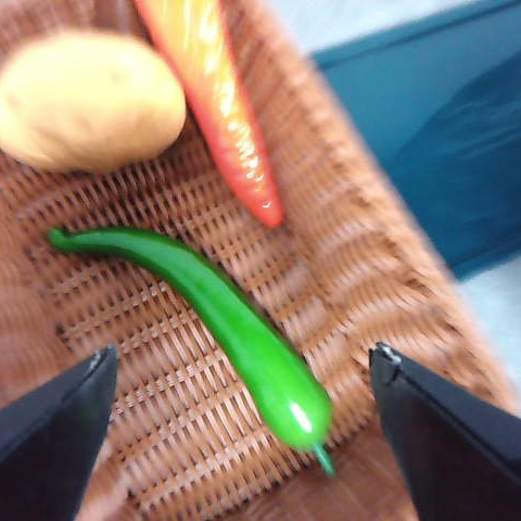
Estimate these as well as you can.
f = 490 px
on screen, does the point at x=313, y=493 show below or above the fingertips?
In the frame, the point at x=313, y=493 is below the fingertips.
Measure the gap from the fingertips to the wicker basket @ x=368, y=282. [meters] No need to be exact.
I'd put it at 0.13 m.
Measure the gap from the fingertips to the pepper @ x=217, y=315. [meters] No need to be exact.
I'd put it at 0.10 m.
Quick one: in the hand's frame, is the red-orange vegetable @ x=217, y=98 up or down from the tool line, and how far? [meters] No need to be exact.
Move 0.06 m up.
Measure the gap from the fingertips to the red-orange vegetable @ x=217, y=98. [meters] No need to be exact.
I'd put it at 0.16 m.
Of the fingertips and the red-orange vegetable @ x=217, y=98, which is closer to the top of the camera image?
The red-orange vegetable @ x=217, y=98 is closer to the top edge than the fingertips.
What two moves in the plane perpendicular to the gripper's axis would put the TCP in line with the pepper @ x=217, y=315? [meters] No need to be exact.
Move the gripper 0.01 m left and 0.03 m down.
